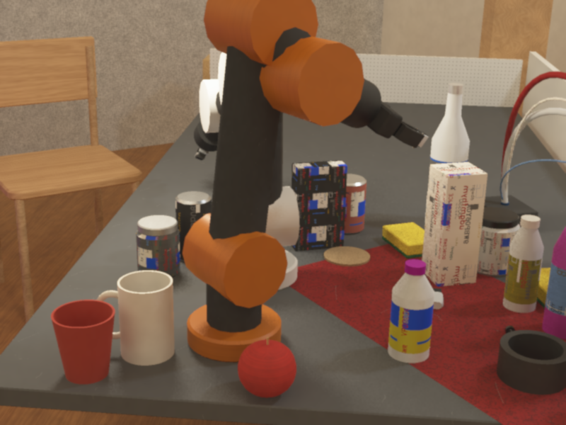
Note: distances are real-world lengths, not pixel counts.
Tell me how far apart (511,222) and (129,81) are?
3.404 meters

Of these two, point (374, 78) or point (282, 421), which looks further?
point (374, 78)

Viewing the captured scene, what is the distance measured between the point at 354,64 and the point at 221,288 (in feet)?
1.180

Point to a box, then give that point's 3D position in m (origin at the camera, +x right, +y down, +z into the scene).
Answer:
[453, 222], at (0.295, 0.018, 1.427)

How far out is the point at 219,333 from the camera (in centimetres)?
121.2

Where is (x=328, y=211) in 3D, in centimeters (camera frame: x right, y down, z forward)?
(8.8, -0.2, 159.3)

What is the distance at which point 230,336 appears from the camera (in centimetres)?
120.6

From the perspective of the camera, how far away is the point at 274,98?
1098 mm

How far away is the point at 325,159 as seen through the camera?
7.249 ft

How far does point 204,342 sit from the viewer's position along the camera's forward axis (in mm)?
1202

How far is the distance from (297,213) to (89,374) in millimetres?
458

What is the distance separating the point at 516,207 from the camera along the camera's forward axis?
5.719 ft

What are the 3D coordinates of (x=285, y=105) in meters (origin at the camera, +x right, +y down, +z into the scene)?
(0.003, -0.141, 1.087)

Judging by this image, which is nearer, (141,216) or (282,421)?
(282,421)

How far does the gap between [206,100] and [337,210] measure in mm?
347

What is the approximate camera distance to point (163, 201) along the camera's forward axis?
1861 millimetres

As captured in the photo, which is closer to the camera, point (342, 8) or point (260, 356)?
point (260, 356)

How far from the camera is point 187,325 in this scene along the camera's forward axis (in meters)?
1.241
